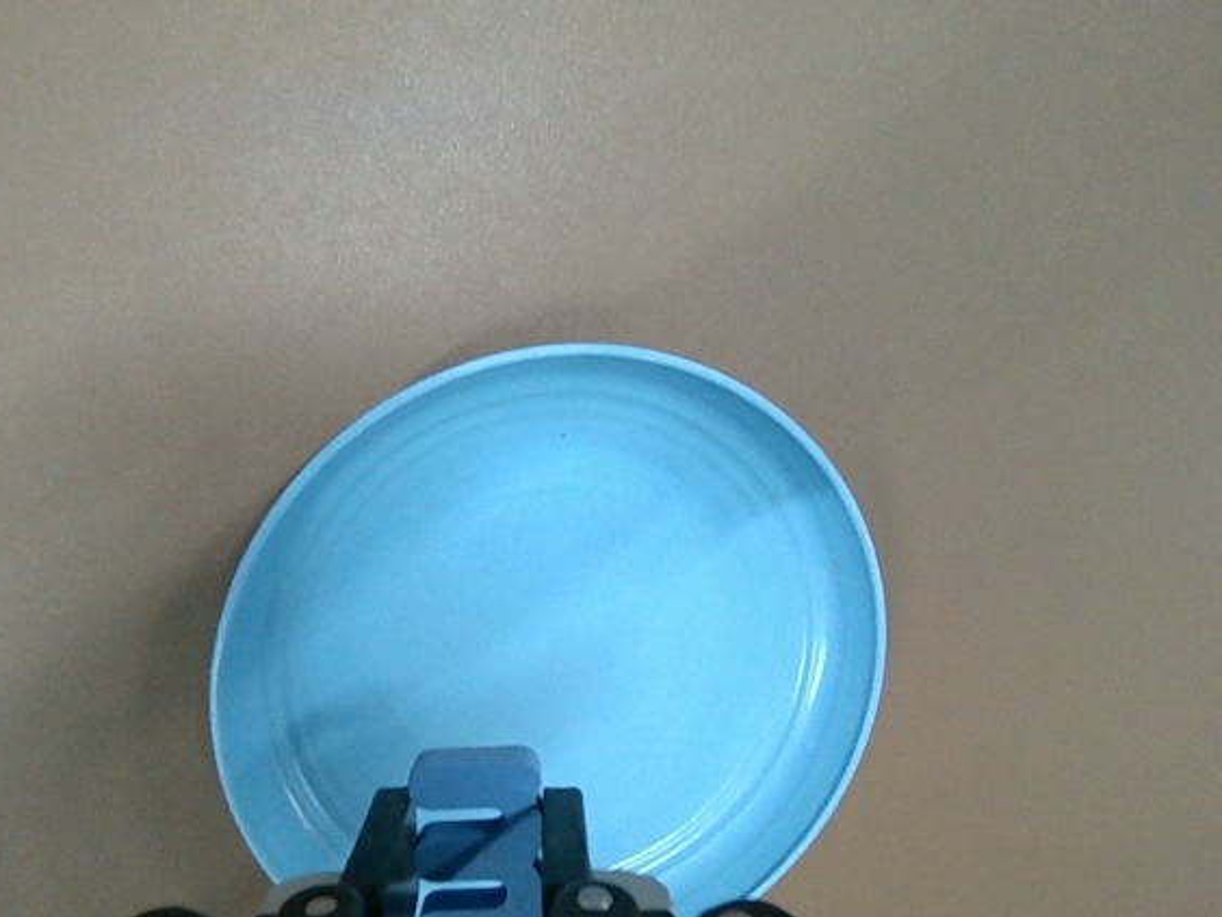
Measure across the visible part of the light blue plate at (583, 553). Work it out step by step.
Physical span ≈ 19.1 cm
Edges: (229, 591), (883, 656)
Span in pixels = √((883 − 229)² + (656 − 591)²) = 657 px
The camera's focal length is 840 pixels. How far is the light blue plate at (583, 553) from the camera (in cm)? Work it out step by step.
Depth = focal length × physical span ÷ span in pixels = 840 × 19.1 ÷ 657 = 24.4 cm
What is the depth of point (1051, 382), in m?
0.275
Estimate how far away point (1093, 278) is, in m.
0.269
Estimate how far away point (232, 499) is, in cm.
23.0
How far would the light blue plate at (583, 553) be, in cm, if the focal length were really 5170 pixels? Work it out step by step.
Depth = focal length × physical span ÷ span in pixels = 5170 × 19.1 ÷ 657 = 150.3 cm
